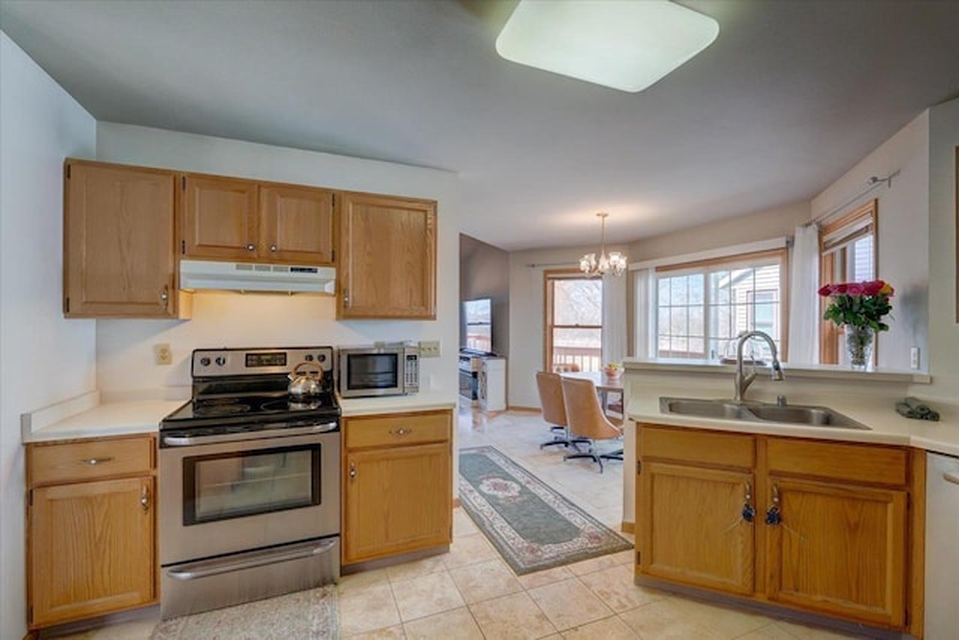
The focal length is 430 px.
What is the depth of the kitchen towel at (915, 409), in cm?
208.8
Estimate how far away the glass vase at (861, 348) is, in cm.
241.2
